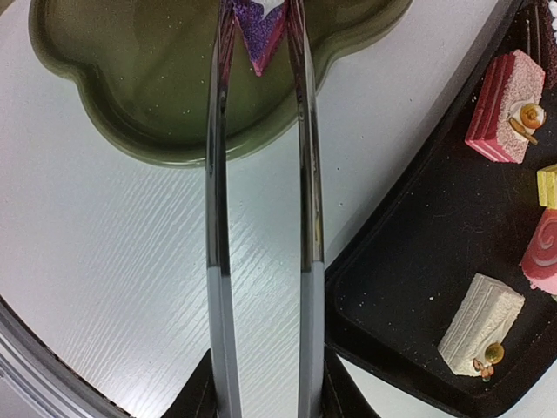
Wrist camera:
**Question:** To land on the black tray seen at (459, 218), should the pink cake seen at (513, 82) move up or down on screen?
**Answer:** down

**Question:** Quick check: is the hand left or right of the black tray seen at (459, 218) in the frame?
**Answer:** left

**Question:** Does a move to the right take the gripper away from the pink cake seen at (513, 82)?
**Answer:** no

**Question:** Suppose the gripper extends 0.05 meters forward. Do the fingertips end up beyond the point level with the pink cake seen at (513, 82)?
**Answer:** no

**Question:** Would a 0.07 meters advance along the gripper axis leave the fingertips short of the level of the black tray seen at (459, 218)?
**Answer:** yes

